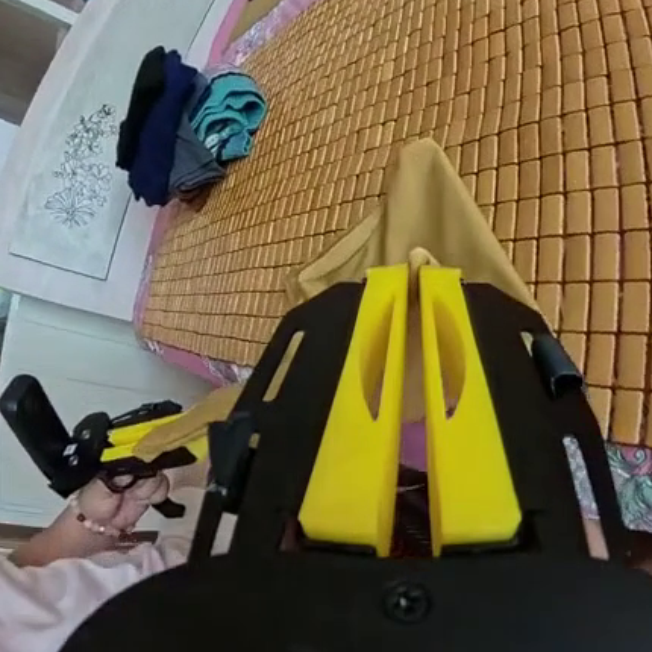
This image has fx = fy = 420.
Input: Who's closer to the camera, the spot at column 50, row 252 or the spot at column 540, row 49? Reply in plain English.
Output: Looking at the spot at column 50, row 252 and the spot at column 540, row 49, what sits nearer the lens is the spot at column 540, row 49.
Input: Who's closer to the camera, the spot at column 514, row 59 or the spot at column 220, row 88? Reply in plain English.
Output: Looking at the spot at column 514, row 59 and the spot at column 220, row 88, what sits nearer the lens is the spot at column 514, row 59.
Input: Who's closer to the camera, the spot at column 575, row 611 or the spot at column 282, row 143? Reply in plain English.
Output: Looking at the spot at column 575, row 611 and the spot at column 282, row 143, what sits nearer the lens is the spot at column 575, row 611.
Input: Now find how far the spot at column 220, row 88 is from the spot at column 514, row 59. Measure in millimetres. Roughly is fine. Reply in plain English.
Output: Straight-line distance, the spot at column 514, row 59 to the spot at column 220, row 88: 785 mm.
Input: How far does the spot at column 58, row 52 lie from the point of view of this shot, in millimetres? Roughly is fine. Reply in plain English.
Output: Relative to the camera, the spot at column 58, row 52 sits at a depth of 1303 mm.
